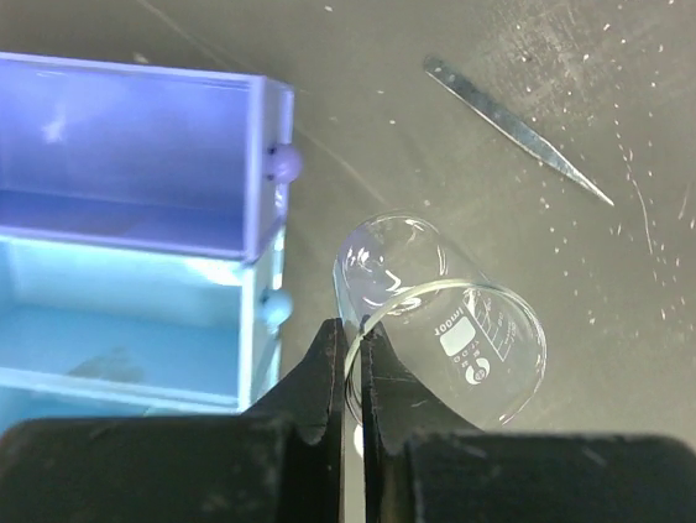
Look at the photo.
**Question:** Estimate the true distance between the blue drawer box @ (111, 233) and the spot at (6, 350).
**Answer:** About 10.1 centimetres.

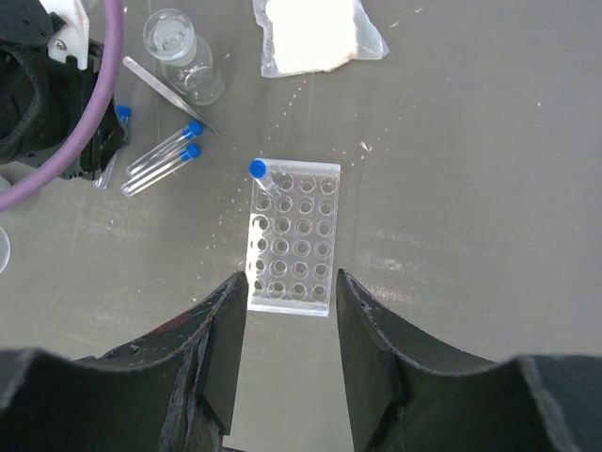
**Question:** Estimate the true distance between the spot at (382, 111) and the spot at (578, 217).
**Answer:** About 21.2 centimetres.

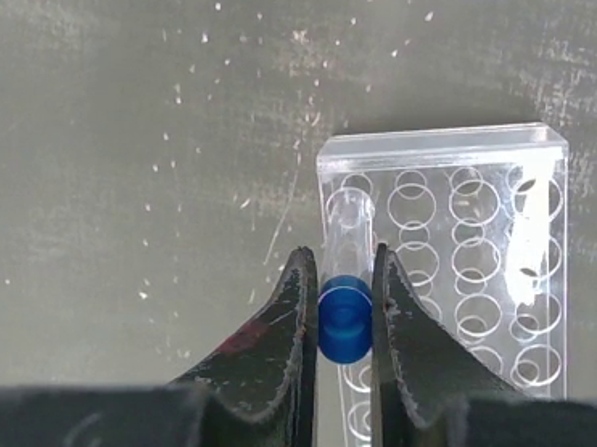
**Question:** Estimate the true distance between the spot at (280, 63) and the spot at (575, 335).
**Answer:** About 14.9 centimetres.

